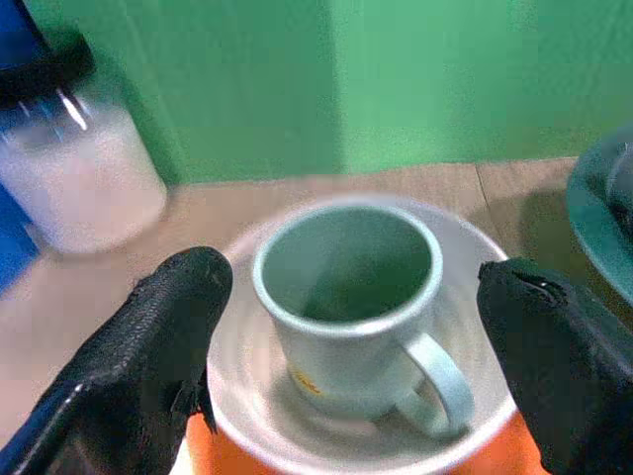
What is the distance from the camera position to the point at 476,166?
1.199 feet

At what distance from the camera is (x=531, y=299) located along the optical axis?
7.7 cm

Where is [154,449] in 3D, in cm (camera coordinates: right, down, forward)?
(-2.8, 3.6, 6.7)

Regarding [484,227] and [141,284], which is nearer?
[141,284]

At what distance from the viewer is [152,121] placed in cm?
35.2

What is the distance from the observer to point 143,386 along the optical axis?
62 mm

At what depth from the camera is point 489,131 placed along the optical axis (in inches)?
13.45

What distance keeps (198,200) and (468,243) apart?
0.900ft

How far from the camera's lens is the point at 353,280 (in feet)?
0.727

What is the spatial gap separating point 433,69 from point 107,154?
262 millimetres

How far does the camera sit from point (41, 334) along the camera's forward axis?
30.8cm

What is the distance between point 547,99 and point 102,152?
35.3 cm

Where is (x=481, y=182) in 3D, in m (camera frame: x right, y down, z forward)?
(0.144, -0.049, 0.360)

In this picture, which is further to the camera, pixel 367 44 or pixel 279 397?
pixel 367 44

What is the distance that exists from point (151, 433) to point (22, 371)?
0.298m

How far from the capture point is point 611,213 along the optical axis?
0.222m

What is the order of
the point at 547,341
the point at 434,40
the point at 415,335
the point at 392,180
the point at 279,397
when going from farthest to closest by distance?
the point at 392,180, the point at 434,40, the point at 279,397, the point at 415,335, the point at 547,341

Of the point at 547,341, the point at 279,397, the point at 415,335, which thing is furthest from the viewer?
the point at 279,397

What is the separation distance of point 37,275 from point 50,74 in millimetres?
176

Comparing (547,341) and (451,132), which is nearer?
(547,341)

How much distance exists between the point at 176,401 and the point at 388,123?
31.1cm

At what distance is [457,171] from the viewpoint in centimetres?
36.9

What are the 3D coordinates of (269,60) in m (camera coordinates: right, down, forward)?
(-0.041, -0.139, 0.313)
